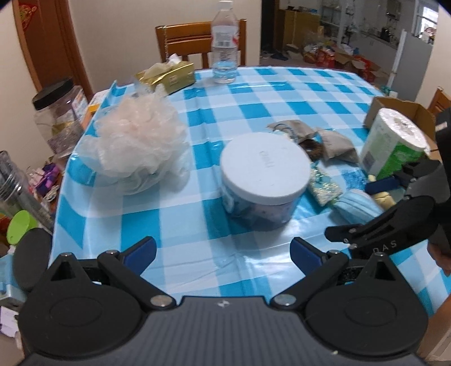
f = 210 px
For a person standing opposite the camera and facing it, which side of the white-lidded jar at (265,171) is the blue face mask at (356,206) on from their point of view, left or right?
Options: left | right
left
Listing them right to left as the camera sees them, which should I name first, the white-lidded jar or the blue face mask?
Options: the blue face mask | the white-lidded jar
the blue face mask
